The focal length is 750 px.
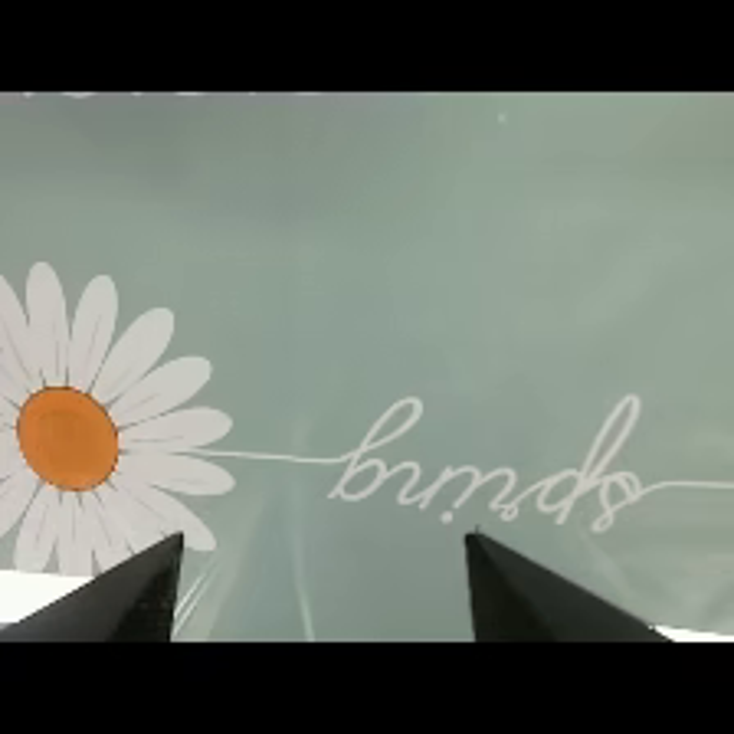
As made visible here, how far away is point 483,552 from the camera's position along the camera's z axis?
0.594 ft

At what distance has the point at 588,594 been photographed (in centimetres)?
15.4

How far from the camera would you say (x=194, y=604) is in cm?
28.4

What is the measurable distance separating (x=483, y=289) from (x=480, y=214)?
2.2cm

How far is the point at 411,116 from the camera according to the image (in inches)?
8.47

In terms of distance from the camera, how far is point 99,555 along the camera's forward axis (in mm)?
286

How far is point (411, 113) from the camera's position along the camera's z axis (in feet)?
0.70

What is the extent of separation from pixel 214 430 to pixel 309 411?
3.5 cm

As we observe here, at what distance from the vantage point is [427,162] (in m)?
0.22

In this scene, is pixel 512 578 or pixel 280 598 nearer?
pixel 512 578

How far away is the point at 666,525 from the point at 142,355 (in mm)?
179

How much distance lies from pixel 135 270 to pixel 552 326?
13.3 centimetres

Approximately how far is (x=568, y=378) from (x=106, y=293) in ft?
0.50

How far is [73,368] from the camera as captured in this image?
26.2 centimetres

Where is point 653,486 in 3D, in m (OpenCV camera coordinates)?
(0.104, 0.024, 0.234)

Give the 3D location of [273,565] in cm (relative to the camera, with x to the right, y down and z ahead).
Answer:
(-1.6, 5.7, 27.1)

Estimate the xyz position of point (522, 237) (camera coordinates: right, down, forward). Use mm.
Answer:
(59, -50, 219)

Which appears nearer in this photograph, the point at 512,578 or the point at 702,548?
the point at 512,578

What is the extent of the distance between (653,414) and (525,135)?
0.09 meters

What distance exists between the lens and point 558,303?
8.79 inches
